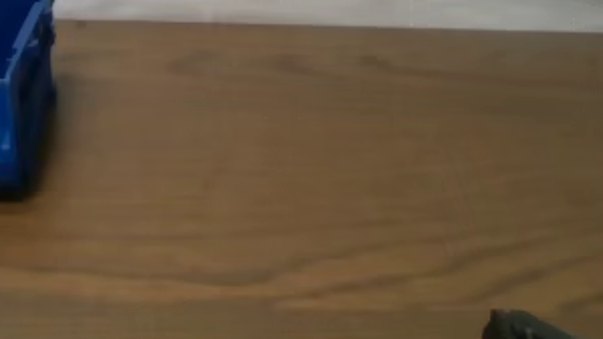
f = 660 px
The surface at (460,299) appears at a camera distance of 0.36 m.
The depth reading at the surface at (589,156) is 0.49 m.
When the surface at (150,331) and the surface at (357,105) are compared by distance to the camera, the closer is the surface at (150,331).
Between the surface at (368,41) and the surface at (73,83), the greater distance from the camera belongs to the surface at (368,41).
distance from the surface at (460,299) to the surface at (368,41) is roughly 0.31 m
